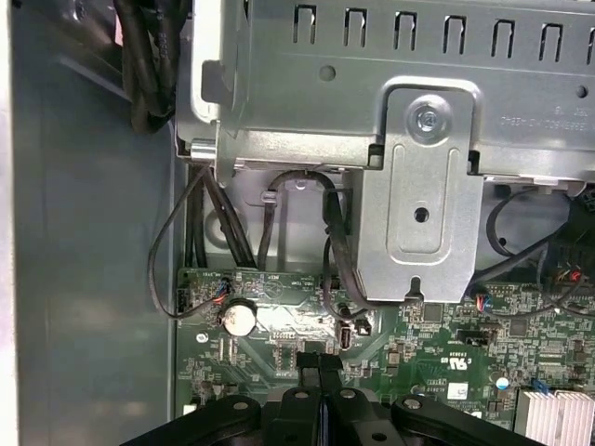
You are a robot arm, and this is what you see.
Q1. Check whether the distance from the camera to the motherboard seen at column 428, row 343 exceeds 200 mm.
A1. yes

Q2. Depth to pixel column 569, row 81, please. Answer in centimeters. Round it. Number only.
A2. 14

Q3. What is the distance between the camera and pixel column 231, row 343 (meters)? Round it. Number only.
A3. 0.24

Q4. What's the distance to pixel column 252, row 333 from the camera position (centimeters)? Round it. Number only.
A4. 24

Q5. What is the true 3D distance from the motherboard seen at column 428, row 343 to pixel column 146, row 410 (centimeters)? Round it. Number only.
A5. 17

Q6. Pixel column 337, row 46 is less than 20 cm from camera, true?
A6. yes

